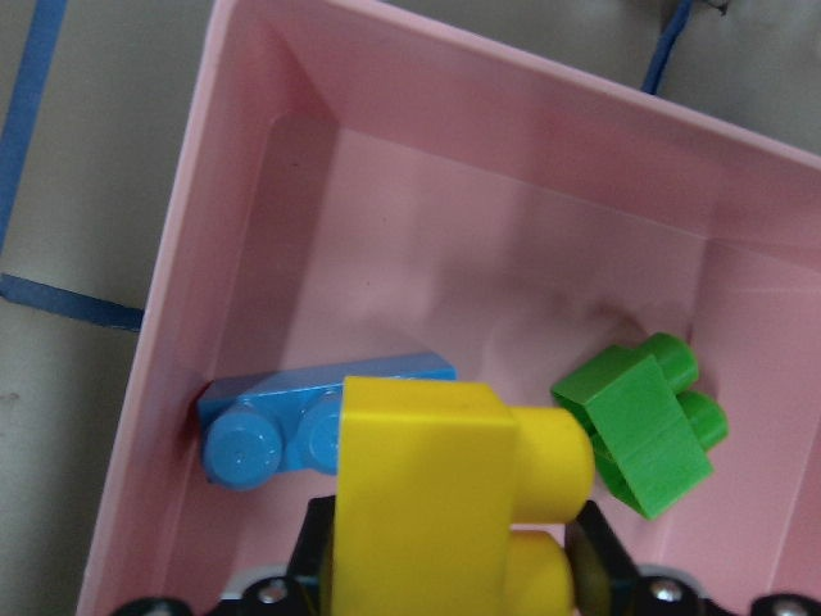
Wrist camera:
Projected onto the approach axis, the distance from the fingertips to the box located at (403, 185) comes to 10.8 centimeters.
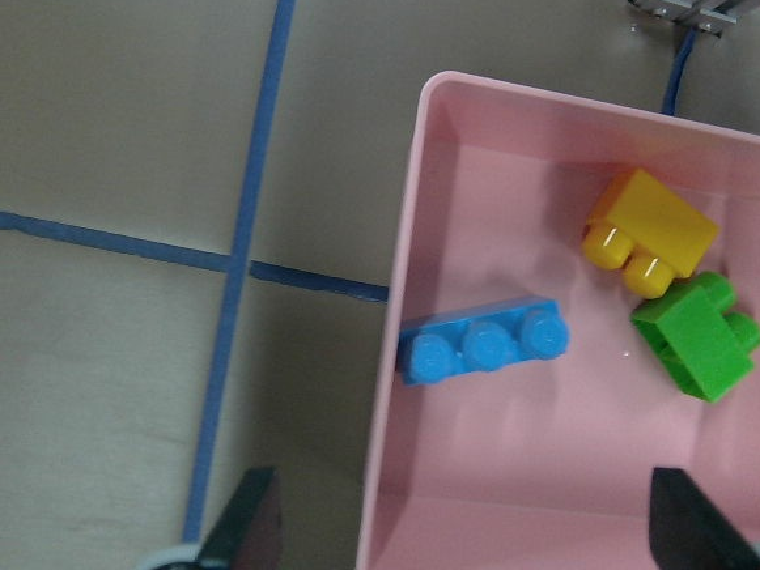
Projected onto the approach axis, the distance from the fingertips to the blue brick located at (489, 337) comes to 15.7 centimeters.
